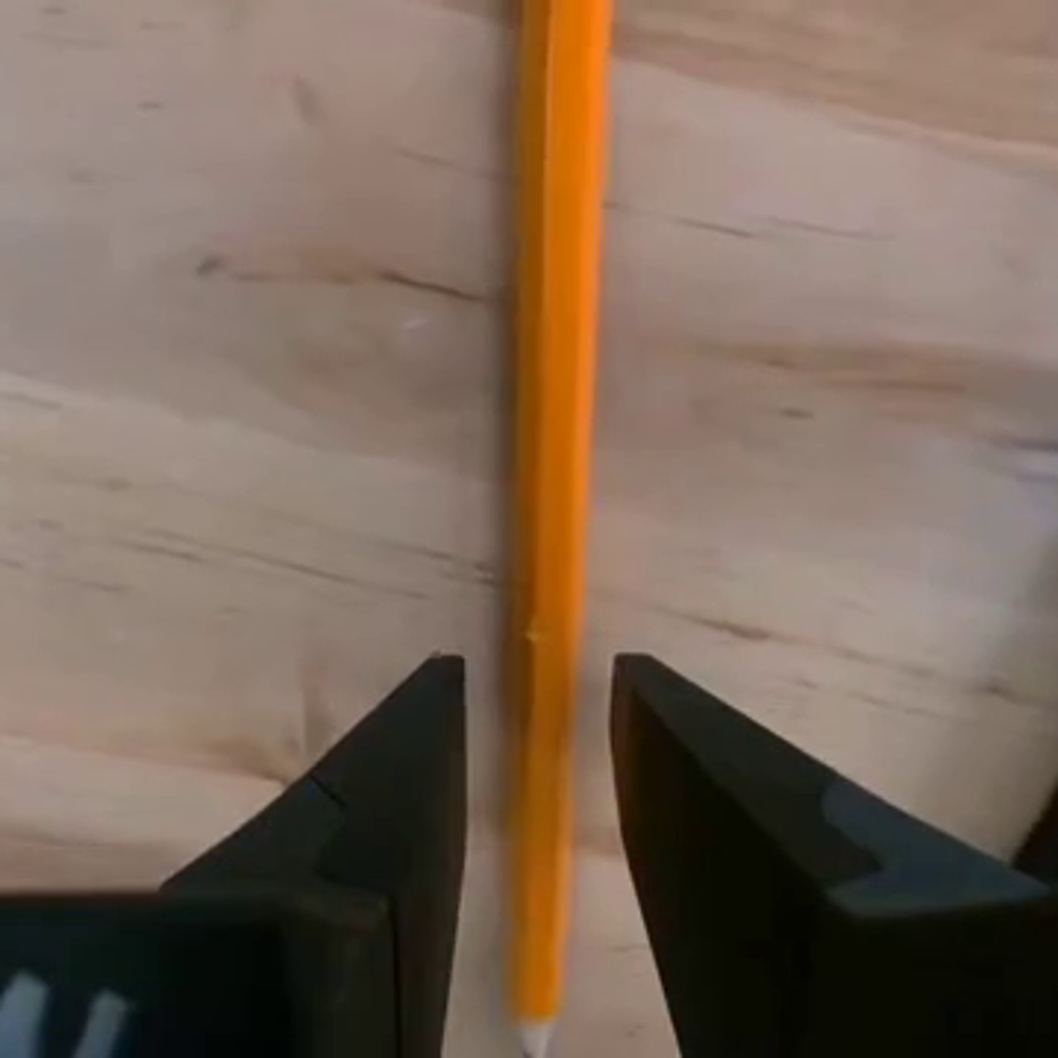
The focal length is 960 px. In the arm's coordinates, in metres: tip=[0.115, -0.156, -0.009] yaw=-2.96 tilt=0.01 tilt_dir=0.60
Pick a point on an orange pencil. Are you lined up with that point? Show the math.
Orange pencil: at (559, 383)
Where the gripper would land: (545, 660)
Gap right in the picture: about 0.000 m
Gap up in the picture: about 0.034 m
Picture right, in the arm's axes = (cos(yaw), sin(yaw)) = (cos(-2.96), sin(-2.96)) = (-0.984, -0.181)
Picture up, in the arm's axes = (-sin(yaw), cos(yaw)) = (0.181, -0.984)
Move = gap right * picture right + gap up * picture up = 0.000 * (-0.984, -0.181) + 0.034 * (0.181, -0.984) = (0.006, -0.033) m
New position = tip + move = (0.115, -0.156) + (0.006, -0.033) = (0.121, -0.189) m
Distance to move = sqrt(0.006^2 + (-0.033)^2) = 0.034 m
Lined up (within 0.02 m)? 0.034 >= 0.02, so no
